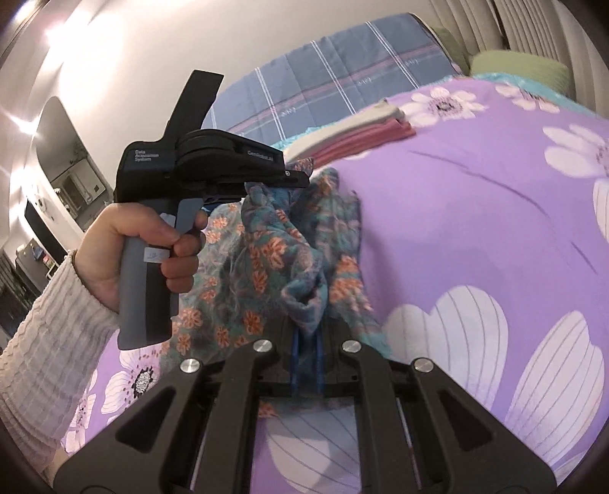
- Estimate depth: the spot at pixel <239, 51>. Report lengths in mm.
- 961 millimeters
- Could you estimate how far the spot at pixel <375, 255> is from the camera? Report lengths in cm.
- 17.7 centimeters
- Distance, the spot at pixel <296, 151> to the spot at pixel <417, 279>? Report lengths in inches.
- 13.1 inches
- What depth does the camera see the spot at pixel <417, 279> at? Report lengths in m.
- 0.145 meters
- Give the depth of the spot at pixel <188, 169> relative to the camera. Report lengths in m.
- 0.142 meters
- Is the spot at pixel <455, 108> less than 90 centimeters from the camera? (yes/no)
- Yes
